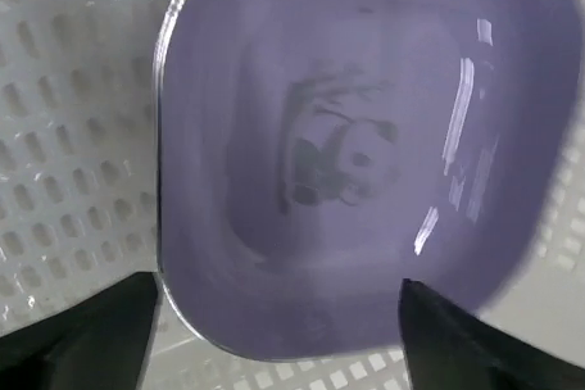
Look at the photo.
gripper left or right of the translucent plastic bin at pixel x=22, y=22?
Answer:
right
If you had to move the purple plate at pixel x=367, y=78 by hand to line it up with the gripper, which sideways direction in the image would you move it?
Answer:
left
